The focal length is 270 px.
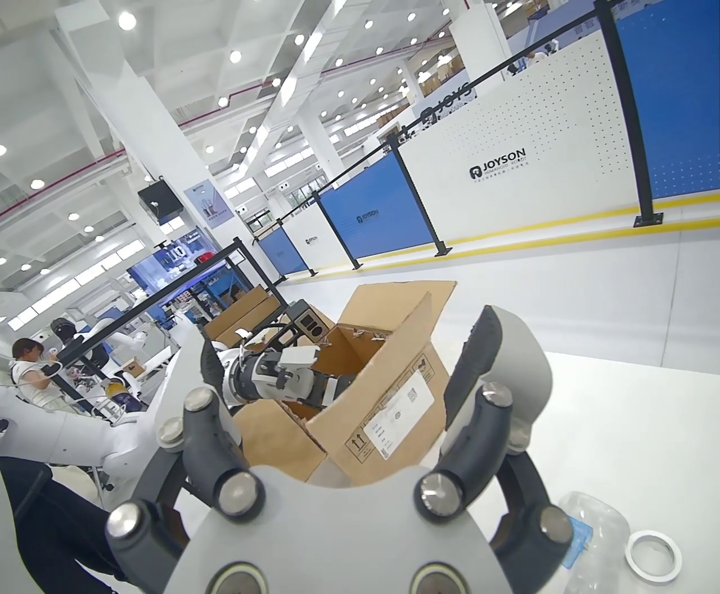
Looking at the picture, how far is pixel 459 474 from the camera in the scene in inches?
2.45

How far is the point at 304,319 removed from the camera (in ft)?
1.298

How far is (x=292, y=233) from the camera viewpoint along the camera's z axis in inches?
156.62

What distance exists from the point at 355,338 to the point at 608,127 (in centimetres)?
188.3

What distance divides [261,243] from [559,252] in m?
4.041

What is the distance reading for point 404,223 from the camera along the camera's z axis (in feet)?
8.978

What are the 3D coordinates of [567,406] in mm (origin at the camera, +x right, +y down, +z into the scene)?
(318, 161, 398)

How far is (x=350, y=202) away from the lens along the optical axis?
300.5cm

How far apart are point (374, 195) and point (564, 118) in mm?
1626

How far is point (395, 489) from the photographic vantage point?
5.8 cm

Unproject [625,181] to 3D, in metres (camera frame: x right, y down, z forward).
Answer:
(1.592, -0.692, 1.481)

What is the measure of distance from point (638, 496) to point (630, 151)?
1937 millimetres

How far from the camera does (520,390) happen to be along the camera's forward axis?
79mm

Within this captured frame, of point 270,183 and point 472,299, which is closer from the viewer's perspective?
point 472,299

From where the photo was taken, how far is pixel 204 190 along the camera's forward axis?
4.038 meters

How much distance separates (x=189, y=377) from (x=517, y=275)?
6.685ft

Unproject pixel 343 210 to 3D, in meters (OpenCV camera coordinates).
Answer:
(-0.142, -1.003, 3.132)

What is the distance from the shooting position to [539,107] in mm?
1530

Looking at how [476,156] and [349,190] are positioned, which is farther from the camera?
[349,190]

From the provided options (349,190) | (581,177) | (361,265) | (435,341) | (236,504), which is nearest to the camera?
(236,504)

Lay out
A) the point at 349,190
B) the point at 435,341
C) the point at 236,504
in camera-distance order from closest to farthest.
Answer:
the point at 236,504 < the point at 435,341 < the point at 349,190

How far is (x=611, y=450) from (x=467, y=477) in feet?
1.393

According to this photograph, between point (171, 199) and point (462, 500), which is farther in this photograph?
point (171, 199)
